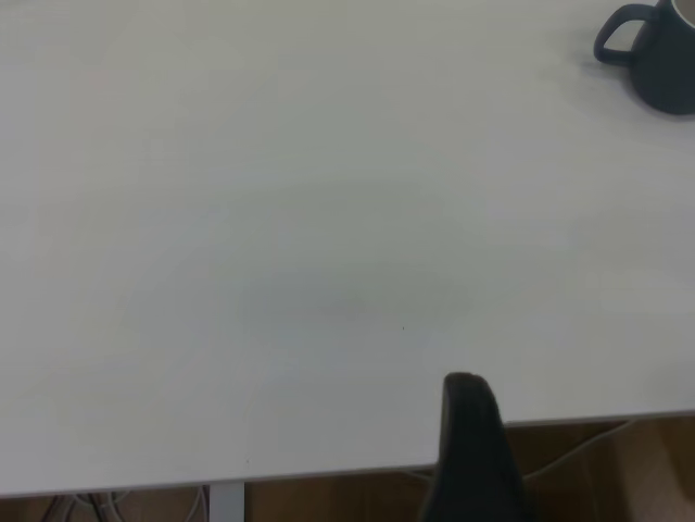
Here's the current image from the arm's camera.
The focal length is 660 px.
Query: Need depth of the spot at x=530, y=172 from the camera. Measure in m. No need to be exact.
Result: About 0.54m.
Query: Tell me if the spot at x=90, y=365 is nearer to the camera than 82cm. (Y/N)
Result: Y.
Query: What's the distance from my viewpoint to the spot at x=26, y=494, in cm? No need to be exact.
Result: About 45cm.
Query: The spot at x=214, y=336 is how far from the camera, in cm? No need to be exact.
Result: About 49cm.
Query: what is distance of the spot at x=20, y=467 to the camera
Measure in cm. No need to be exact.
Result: About 45cm.
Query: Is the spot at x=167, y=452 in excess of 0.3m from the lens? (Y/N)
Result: Y.
